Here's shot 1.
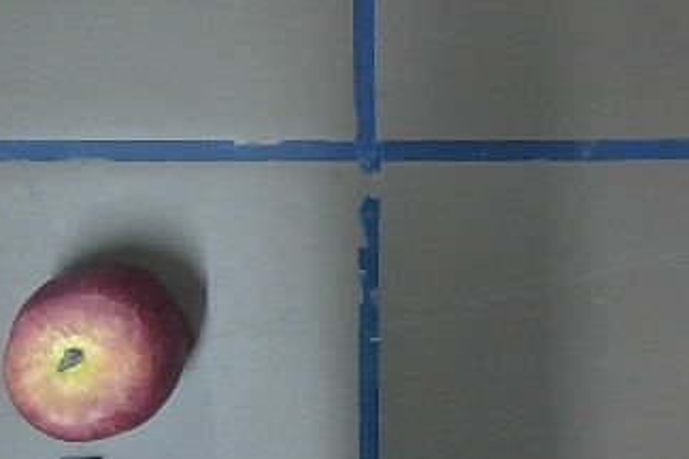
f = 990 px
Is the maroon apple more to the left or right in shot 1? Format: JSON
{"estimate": "left"}
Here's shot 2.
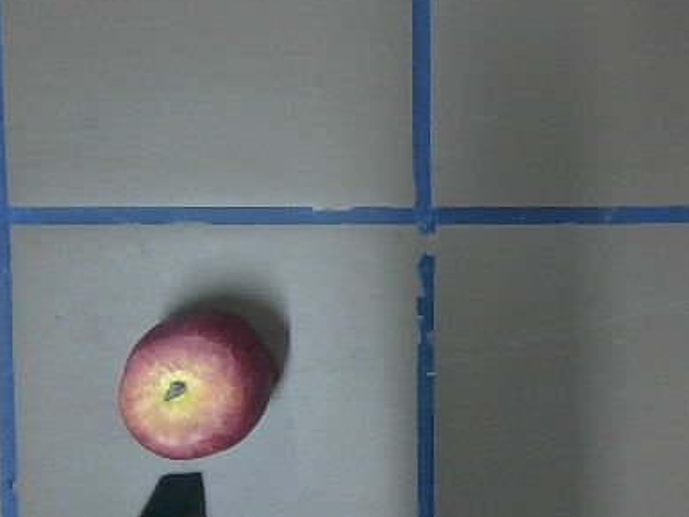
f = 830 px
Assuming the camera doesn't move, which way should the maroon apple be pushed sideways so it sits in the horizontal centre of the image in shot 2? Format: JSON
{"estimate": "right"}
